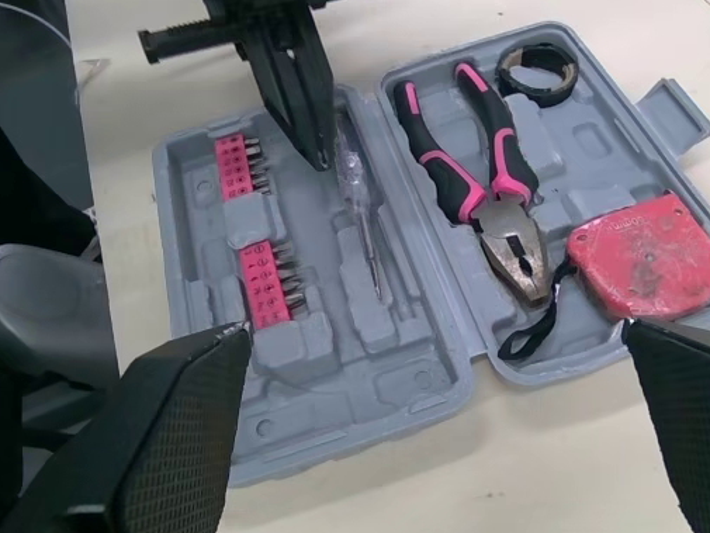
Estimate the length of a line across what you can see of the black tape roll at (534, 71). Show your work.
Physical size ~ 4.5 cm
Edges: (499, 61), (575, 84)
Size in the image = sqrt((575 - 499)**2 + (84 - 61)**2) = 79 px
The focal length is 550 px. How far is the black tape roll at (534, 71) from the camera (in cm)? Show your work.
Distance from the camera = focal length * physical size / size in the image = 550 * 4.5 / 79 = 31.3 cm
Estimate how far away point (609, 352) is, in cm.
22.5
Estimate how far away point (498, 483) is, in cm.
21.7
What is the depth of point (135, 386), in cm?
7.0
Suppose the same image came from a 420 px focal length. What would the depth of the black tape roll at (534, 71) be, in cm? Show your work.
Distance from the camera = focal length * physical size / size in the image = 420 * 4.5 / 79 = 23.9 cm
